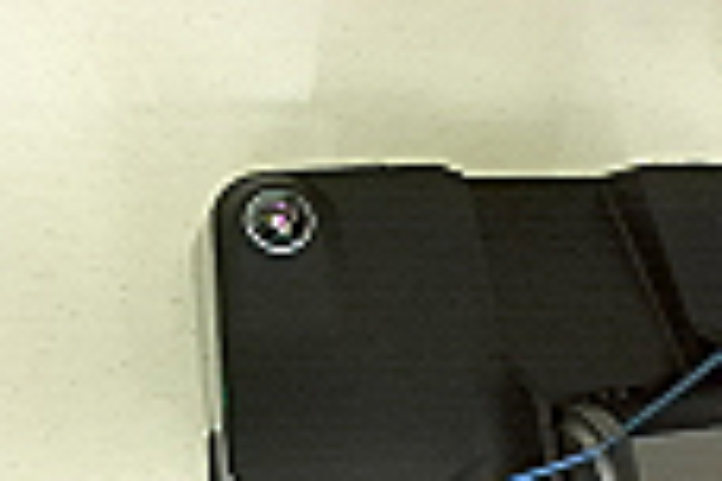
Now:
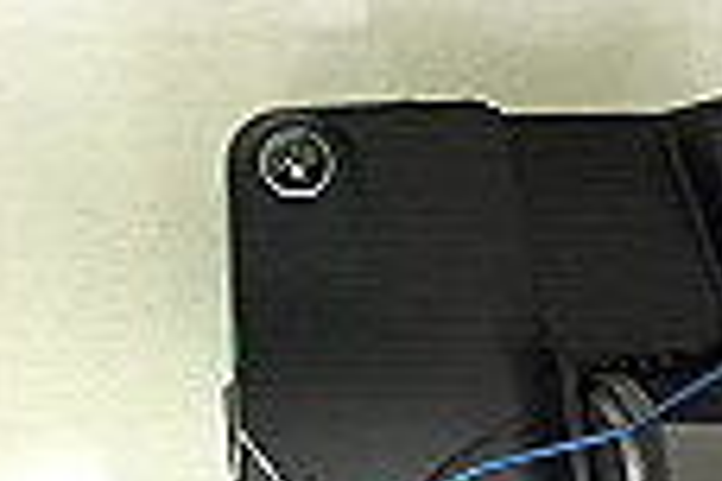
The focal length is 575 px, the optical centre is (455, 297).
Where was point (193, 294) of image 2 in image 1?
[154, 354]
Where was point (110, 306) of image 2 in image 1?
[66, 370]
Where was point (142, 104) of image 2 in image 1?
[104, 169]
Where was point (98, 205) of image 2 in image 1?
[55, 268]
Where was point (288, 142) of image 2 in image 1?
[270, 203]
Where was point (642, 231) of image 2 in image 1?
[593, 278]
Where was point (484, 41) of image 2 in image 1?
[434, 113]
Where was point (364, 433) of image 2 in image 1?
[351, 474]
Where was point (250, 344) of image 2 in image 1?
[237, 393]
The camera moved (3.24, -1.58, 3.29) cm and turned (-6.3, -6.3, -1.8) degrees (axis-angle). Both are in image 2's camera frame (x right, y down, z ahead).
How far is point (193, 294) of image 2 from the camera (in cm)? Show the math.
In image 1: (154, 354)
Lens distortion: small
Without the rotation = (154, 354) rotated by (6.3, 6.3, 1.8) degrees = (231, 281)
Parallax in x = 231 − 193 = 38 px
Pixels from centre = 231 − 455 = -224 px
Depth = (focal length × move right − pixels from centre × move ahead) / parallax = (575 × 3.24 − (-224) × 3.29) / 38 = (1863 − (-736.96)) / 38 = 2599.96 / 38 = 68.4 cm
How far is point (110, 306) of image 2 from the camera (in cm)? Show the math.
In image 1: (66, 370)
Lens distortion: small
Without the rotation = (66, 370) rotated by (6.3, 6.3, 1.8) degrees = (153, 293)
Parallax in x = 153 − 110 = 43 px
Pixels from centre = 153 − 455 = -302 px
Depth = (focal length × move right − pixels from centre × move ahead) / parallax = (575 × 3.24 − (-302) × 3.29) / 43 = (1863 − (-993.58)) / 43 = 2856.58 / 43 = 66.4 cm
